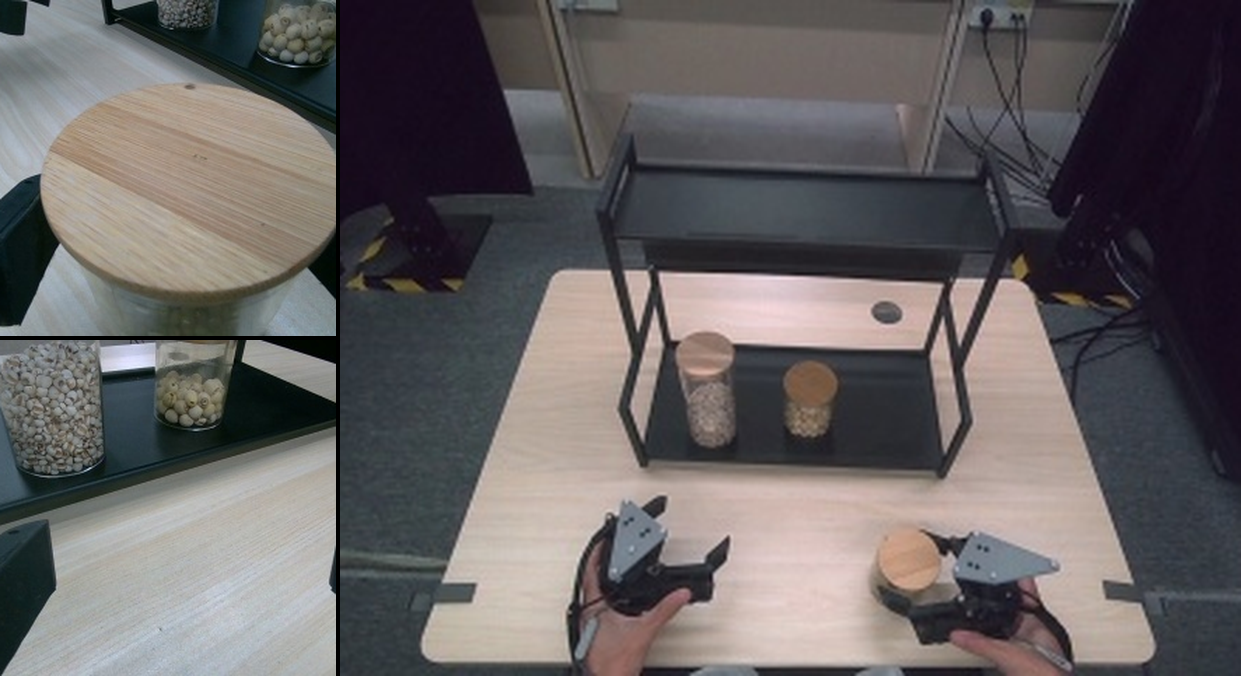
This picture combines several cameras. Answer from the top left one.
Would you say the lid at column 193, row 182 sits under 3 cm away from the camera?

no

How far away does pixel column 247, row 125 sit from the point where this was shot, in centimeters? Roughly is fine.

9 cm

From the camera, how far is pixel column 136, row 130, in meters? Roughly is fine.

0.09 m

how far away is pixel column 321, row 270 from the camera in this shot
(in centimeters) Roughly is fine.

9 cm

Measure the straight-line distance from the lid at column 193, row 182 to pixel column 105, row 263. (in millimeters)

28 mm

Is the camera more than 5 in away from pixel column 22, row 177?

yes

